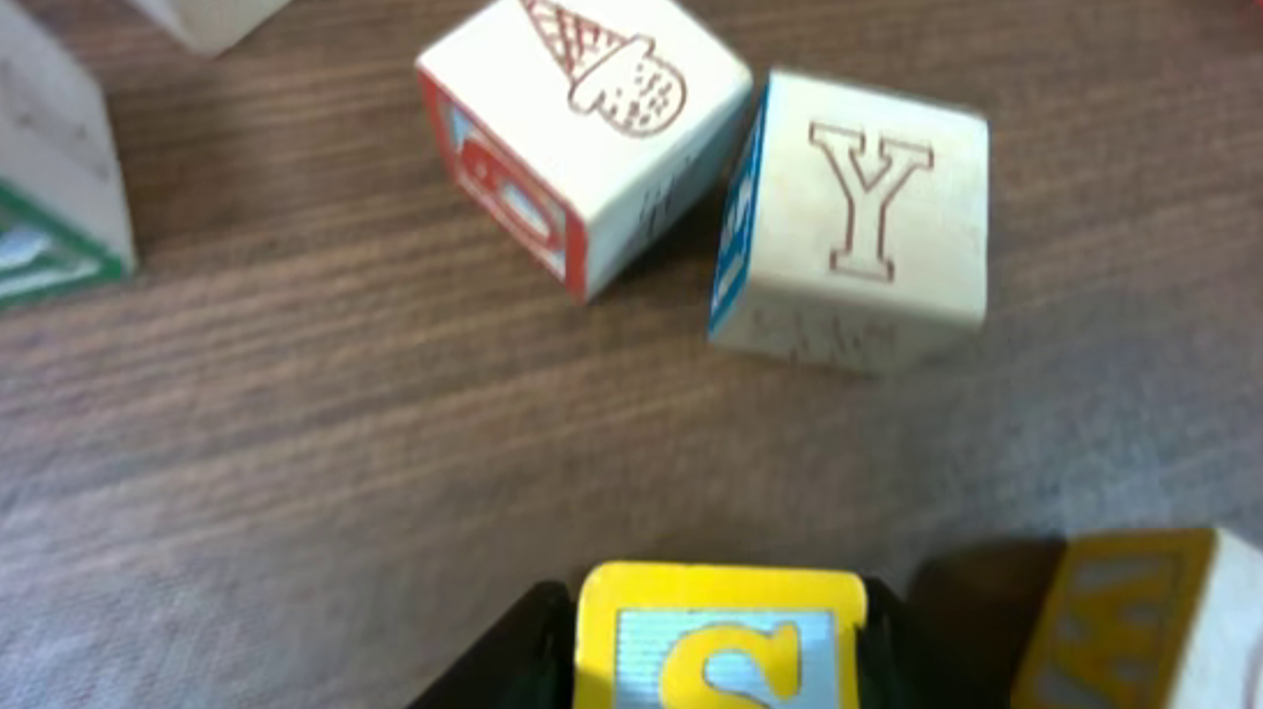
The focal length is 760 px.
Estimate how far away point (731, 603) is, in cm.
8.0
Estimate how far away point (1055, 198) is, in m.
0.141
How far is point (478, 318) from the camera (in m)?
0.117
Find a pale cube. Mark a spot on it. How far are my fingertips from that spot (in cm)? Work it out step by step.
Where the fingertips would meet: pixel (709, 620), depth ≈ 9.5 cm
Pale cube: pixel (587, 89), depth ≈ 9.5 cm
Ahead = object depth - fingertip depth = 9.5 - 9.5 = 0.0 cm
Right of the fingertips ≈ -1.5 cm
Down from the fingertips ≈ -6.7 cm
Distance = sqrt(ahead^2 + right^2 + down^2) = sqrt(0.0^2 + (-1.5)^2 + (-6.7)^2) = 6.9 cm
